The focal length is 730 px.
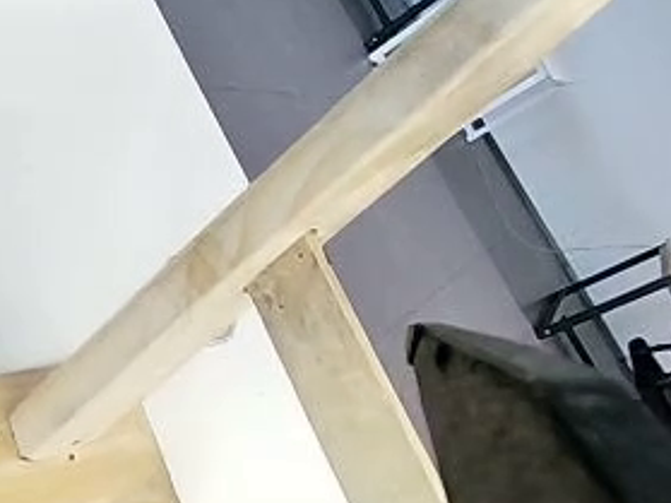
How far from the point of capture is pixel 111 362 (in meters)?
0.208

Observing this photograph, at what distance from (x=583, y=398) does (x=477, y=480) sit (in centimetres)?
1.7

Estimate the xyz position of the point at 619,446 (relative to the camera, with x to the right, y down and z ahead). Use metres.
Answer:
(0.024, 0.017, 0.070)

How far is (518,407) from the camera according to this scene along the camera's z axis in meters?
0.078

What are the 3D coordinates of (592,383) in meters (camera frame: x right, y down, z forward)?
(0.025, 0.013, 0.078)

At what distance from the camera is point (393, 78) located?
6.52 inches

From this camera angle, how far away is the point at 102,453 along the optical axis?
256 millimetres

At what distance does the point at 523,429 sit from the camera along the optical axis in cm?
7.6

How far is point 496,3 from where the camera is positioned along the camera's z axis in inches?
6.11

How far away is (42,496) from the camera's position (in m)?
0.228

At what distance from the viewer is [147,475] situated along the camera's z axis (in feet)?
0.884

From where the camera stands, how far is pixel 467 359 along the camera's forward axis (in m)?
0.089

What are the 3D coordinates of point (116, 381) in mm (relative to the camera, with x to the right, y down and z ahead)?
(-65, 39, 211)

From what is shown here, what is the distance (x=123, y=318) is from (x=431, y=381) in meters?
0.131
